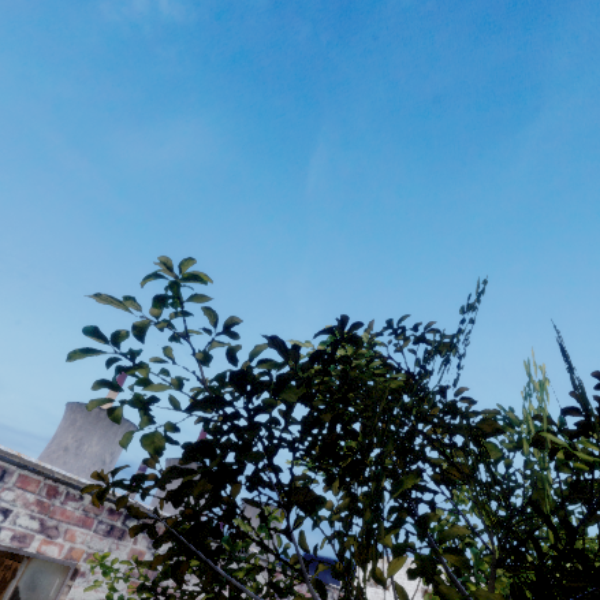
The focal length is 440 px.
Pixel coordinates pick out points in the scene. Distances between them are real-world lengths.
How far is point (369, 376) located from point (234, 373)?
2.08 metres

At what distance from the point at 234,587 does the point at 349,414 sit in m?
2.35

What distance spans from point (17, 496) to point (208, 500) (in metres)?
4.09

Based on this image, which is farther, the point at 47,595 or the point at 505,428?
the point at 47,595

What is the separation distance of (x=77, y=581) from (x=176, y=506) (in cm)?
464

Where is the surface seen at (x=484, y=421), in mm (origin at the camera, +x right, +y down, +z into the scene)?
(2082, 1381, 4669)

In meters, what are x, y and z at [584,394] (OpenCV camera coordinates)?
(1.45, 0.49, 2.08)

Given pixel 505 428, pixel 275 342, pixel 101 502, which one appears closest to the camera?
pixel 275 342

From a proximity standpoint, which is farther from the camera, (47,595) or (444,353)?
(47,595)

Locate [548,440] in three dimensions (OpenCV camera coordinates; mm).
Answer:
(1861, 1060, 3062)

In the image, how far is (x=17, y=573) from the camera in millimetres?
7453

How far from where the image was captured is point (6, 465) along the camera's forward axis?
16.3 ft

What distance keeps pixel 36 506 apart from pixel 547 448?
5407mm

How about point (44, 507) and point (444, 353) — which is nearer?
point (444, 353)

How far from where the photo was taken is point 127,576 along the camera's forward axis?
4.69m

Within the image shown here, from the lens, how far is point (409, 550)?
151 inches

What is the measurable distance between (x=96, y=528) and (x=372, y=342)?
4.23m

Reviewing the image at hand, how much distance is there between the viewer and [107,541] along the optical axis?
5757 mm

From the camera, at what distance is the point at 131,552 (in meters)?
6.01

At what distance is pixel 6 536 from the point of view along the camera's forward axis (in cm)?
488

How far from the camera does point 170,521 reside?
2.68 m

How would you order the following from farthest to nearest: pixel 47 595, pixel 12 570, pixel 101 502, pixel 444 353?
pixel 47 595 > pixel 12 570 > pixel 444 353 > pixel 101 502

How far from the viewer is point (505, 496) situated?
147 inches
